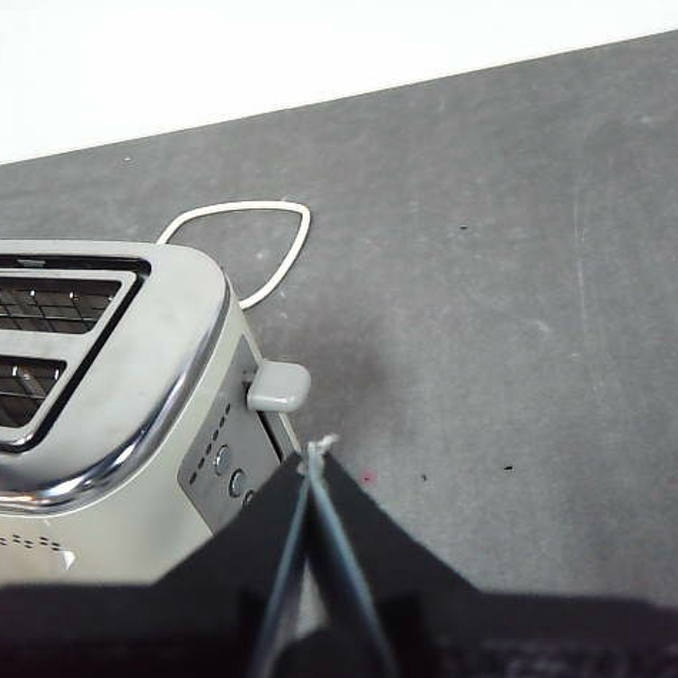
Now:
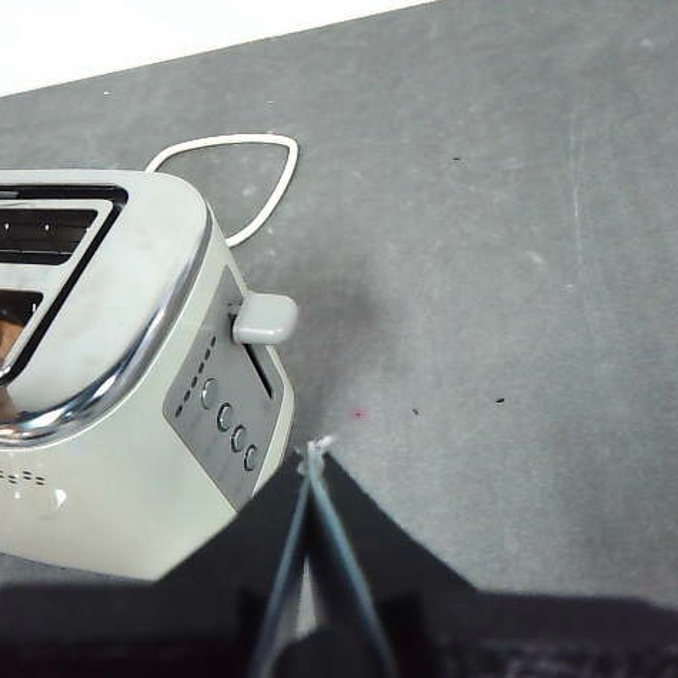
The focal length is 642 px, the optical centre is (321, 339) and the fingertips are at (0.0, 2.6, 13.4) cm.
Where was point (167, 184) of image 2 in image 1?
[189, 257]
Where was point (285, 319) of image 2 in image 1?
[298, 387]
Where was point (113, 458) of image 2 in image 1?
[128, 526]
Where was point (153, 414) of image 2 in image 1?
[168, 481]
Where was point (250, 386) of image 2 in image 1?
[262, 452]
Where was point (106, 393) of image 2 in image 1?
[125, 461]
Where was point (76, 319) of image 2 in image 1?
[99, 387]
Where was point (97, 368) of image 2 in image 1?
[117, 437]
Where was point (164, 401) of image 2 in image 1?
[180, 469]
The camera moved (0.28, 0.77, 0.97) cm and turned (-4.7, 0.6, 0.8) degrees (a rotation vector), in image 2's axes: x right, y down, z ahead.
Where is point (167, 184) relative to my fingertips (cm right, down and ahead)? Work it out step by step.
Match in image 1: (189, 257)
Lens distortion: small
With the camera's turn undone = (189, 257) rotated by (4.7, -0.6, -0.8) degrees = (179, 204)
Parallax in y = 204 - 184 = 20 px
Pixels from centre = 204 - 339 = -135 px
Depth = (focal length * move down - pixels from centre * move ahead) / parallax = (642 * 0.77 - (-135) * 0.97) / 20 = (494.34 - (-130.95)) / 20 = 625.29 / 20 = 31.3 cm
Right of the camera = (x - centre x) * depth / focal length = (167 - 321) * 31.3 / 642 = -7.5 cm
Down from the camera = (y - centre y) * depth / focal length = (184 - 339) * 31.3 / 642 = -7.6 cm
From the fingertips = (right, down, depth) - fingertips = (-7.5, -7.6, 31.3) - (0.0, 2.6, 13.4) = (-7.5, -10.2, 17.9) cm
Between the fingers? no
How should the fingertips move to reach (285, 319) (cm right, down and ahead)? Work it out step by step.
Match in image 1: (298, 387)
Lens distortion: small
With the camera's turn undone = (298, 387) rotated by (4.7, -0.6, -0.8) degrees = (292, 335)
Parallax in y = 335 - 319 = 16 px
Pixels from centre = 335 - 339 = -4 px
Depth = (focal length * move down - pixels from centre * move ahead) / parallax = (642 * 0.77 - (-4) * 0.97) / 16 = (494.34 - (-3.88)) / 16 = 498.22 / 16 = 31.1 cm
Right of the camera = (x - centre x) * depth / focal length = (285 - 321) * 31.1 / 642 = -1.7 cm
Down from the camera = (y - centre y) * depth / focal length = (319 - 339) * 31.1 / 642 = -1.0 cm
From the fingertips = (right, down, depth) - fingertips = (-1.7, -1.0, 31.1) - (0.0, 2.6, 13.4) = (-1.7, -3.6, 17.7) cm
Between the fingers? no
